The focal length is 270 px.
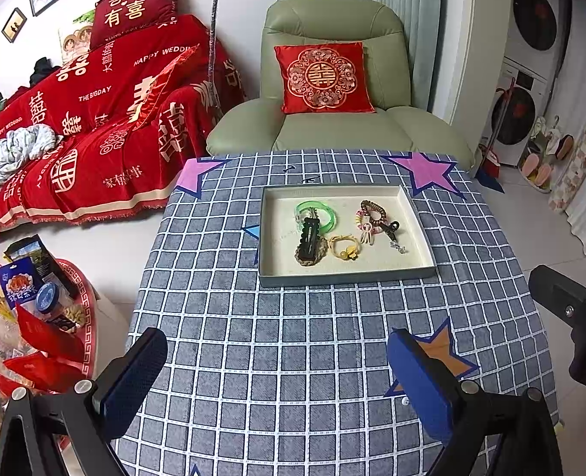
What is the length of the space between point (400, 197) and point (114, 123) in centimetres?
152.1

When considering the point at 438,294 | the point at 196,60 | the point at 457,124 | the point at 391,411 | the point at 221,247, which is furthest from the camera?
the point at 457,124

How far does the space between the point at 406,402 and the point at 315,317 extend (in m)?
0.18

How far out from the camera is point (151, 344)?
0.09m

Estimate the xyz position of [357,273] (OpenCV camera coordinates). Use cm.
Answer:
(9.6, 5.1, 38.5)

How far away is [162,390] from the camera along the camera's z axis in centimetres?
30.1

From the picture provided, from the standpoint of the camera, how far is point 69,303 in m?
0.55

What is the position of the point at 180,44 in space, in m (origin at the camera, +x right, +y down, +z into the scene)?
(-0.622, -1.135, 1.131)

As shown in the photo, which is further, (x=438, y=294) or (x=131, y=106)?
(x=131, y=106)

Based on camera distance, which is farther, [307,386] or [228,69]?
[228,69]

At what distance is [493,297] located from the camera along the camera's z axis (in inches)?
14.92

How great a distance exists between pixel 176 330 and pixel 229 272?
131 millimetres

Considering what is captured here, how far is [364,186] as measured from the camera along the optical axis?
52.3 centimetres

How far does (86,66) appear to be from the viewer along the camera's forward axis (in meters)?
1.06

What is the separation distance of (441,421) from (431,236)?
473 millimetres

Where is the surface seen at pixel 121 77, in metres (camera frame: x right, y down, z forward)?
(-1.026, -1.014, 1.158)

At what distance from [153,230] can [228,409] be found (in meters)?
1.18

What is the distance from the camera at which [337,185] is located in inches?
20.59

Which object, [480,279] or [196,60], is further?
[196,60]

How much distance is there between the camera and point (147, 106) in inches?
38.30

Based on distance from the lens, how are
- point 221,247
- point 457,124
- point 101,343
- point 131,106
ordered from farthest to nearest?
point 131,106
point 457,124
point 101,343
point 221,247

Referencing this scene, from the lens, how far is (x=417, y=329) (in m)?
0.36

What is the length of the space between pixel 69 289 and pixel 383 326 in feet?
2.76
